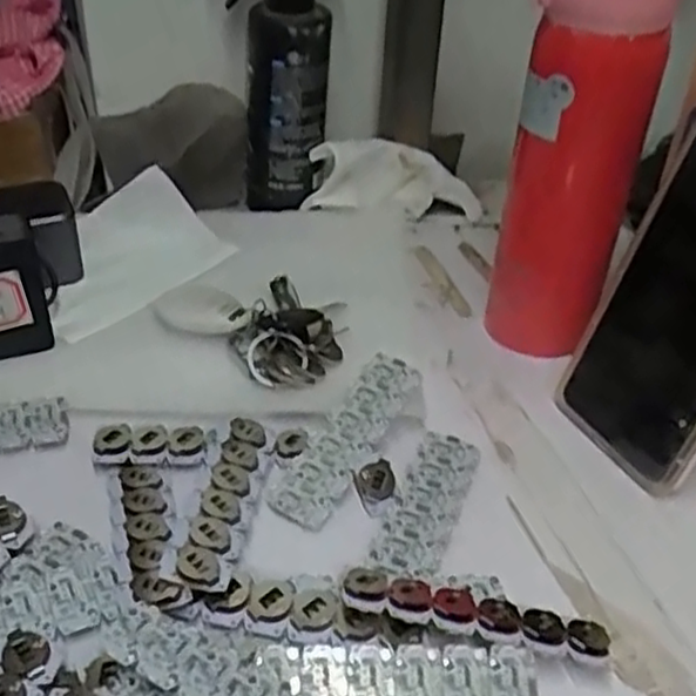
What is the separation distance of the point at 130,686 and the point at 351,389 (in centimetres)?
18.9

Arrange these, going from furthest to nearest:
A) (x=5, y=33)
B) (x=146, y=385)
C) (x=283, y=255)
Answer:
(x=5, y=33) → (x=283, y=255) → (x=146, y=385)

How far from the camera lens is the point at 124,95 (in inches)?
27.30

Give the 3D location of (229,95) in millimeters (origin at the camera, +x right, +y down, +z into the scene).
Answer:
(-85, -181, 600)

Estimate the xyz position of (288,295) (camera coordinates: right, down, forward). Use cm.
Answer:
(-3.8, -3.3, 53.2)

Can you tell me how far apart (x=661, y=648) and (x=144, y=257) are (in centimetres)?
36.7

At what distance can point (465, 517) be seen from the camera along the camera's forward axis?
15.81 inches

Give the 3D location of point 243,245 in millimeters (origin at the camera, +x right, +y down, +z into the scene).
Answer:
(-72, -70, 573)

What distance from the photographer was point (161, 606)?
13.23 inches

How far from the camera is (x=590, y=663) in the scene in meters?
0.34

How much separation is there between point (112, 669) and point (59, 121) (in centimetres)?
44.2

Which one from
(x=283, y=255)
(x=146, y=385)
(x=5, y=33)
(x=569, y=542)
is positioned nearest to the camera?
(x=569, y=542)

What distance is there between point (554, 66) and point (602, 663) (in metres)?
0.28

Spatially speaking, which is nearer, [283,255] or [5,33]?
[283,255]

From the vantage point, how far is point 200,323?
1.596 feet

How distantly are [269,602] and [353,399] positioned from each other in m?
0.12

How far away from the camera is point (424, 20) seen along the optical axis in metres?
0.56

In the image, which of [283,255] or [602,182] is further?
[283,255]

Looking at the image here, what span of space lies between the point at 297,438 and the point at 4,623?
0.543ft

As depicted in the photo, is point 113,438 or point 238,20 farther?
point 238,20

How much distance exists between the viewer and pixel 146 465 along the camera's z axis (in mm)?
408

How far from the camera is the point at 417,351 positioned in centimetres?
50.1

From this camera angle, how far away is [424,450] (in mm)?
433
